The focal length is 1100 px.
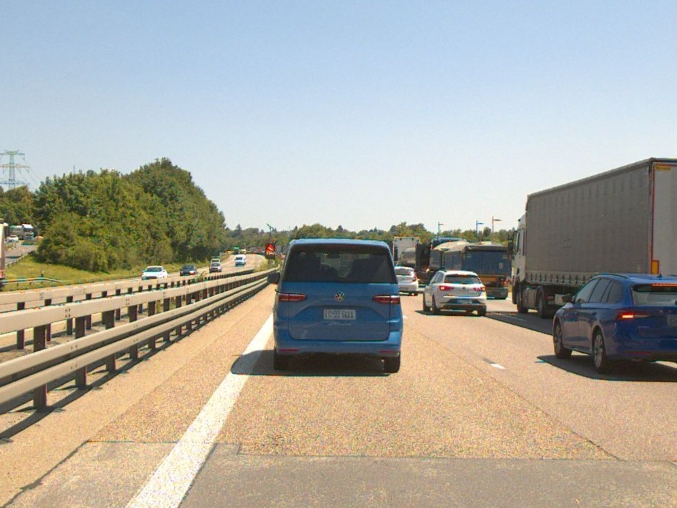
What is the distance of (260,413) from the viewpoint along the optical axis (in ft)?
37.5

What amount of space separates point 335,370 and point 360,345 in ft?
3.87

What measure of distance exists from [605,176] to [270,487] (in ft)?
73.2

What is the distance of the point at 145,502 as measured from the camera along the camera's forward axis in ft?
23.1

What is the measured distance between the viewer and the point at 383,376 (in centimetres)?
1535

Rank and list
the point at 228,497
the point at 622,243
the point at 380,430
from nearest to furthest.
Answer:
the point at 228,497 → the point at 380,430 → the point at 622,243

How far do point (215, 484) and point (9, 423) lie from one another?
3625 millimetres

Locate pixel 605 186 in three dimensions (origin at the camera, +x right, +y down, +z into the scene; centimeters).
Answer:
(692, -165, 2844)

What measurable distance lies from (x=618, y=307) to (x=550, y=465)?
786 centimetres

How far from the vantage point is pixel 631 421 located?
11.1 meters

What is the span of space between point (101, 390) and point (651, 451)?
6631 millimetres

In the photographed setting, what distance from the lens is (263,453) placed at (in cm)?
896

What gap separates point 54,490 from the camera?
7.45 meters

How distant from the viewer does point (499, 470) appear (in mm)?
8285

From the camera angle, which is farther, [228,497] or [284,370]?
[284,370]

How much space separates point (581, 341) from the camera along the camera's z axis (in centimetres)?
1787

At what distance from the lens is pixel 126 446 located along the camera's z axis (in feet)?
30.2

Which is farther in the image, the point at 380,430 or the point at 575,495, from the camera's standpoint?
the point at 380,430

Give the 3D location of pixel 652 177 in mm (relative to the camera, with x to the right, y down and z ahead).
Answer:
(7032, -1639, 24608)

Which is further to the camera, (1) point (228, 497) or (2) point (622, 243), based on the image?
(2) point (622, 243)

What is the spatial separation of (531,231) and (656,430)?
27.2 metres

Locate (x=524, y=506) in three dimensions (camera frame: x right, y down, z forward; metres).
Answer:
(1.20, 1.55, 7.09)

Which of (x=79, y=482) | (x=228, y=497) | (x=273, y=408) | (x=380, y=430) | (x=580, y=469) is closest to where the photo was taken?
(x=228, y=497)
